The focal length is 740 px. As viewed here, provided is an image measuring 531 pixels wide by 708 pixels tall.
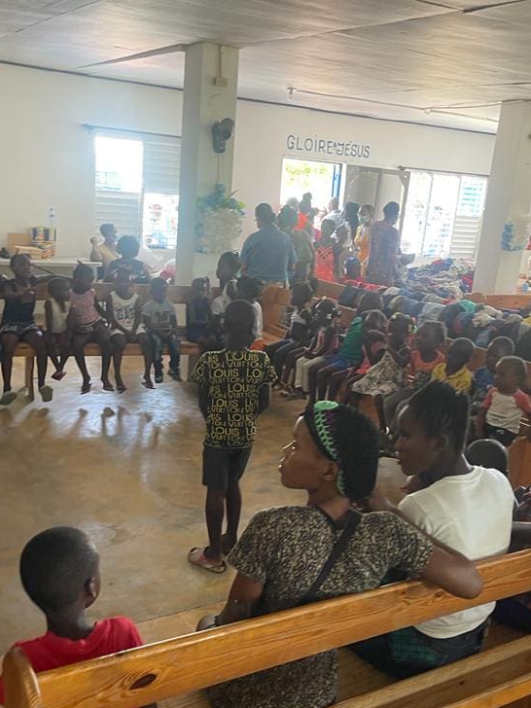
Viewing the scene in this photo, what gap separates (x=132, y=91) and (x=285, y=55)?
3.94 meters

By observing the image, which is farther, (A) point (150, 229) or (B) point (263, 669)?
(A) point (150, 229)

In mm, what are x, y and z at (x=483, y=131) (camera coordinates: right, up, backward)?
(4353, 4416, -14872)

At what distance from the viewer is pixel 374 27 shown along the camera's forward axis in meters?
5.86

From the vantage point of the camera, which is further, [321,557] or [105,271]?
[105,271]

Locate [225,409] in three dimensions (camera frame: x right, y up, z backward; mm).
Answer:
(-190, -265, -3463)

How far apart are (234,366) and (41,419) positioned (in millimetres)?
2817

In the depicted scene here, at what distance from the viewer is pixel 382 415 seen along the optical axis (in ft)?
17.9

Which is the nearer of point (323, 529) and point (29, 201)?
point (323, 529)

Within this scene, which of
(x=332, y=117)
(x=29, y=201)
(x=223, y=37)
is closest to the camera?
(x=223, y=37)

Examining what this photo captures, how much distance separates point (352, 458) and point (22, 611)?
2.01m

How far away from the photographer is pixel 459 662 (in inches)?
85.9

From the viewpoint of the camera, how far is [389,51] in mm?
6832

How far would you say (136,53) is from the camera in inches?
319

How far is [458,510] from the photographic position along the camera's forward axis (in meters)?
2.11

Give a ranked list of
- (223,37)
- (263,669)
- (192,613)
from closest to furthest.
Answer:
(263,669), (192,613), (223,37)

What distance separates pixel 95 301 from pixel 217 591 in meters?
3.66

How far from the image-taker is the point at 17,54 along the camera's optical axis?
9166 mm

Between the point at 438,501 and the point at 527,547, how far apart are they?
0.47 meters

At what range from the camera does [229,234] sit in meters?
7.67

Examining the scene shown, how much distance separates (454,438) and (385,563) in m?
0.48

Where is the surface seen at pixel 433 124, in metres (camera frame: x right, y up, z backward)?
(3.17, 4.31, -14.10)

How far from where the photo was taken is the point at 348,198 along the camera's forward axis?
13.9 meters
